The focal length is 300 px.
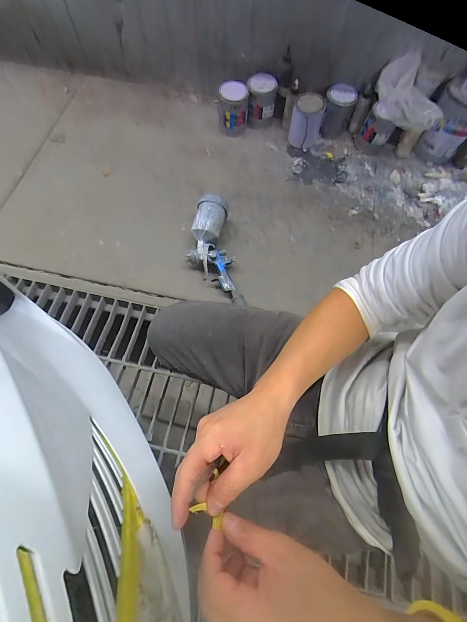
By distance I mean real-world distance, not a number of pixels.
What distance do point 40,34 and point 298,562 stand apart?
1.723 meters

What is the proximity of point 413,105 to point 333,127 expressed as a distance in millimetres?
251

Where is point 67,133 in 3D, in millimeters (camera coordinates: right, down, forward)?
(-606, -650, 1093)

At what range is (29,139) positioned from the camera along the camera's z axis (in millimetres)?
1207

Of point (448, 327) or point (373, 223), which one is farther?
point (373, 223)

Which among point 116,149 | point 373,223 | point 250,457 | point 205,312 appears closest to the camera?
point 250,457

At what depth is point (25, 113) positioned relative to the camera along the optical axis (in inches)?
45.75

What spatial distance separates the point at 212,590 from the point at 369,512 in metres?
0.245

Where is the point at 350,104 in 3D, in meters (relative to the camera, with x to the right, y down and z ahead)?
(0.392, -0.696, 1.004)

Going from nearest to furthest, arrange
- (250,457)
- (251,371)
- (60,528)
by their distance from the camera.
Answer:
1. (60,528)
2. (250,457)
3. (251,371)

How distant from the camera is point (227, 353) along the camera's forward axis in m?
0.556

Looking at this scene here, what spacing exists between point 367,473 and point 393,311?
20.5 centimetres

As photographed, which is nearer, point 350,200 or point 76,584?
point 76,584

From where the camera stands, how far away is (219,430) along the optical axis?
0.262m

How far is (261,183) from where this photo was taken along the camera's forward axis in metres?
1.055

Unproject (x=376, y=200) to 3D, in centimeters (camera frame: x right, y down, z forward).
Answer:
(48.3, -37.2, 100.5)

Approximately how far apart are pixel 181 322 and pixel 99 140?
91.0 cm

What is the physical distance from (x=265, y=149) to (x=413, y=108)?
478 mm

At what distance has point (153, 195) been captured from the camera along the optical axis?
1.040 meters

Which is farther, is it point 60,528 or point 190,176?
point 190,176

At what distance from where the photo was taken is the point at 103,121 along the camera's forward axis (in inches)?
43.18

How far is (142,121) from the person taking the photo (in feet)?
3.669

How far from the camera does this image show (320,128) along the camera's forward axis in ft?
3.437
